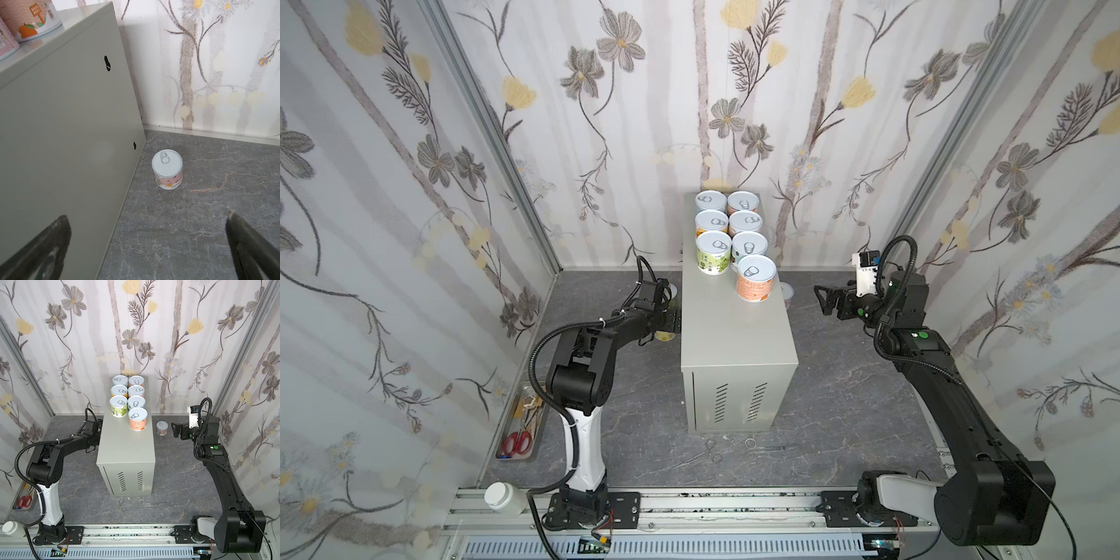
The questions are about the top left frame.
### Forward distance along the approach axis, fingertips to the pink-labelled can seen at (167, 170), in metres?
0.240 m.

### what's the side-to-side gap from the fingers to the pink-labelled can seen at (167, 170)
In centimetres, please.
5.1 cm to the right.

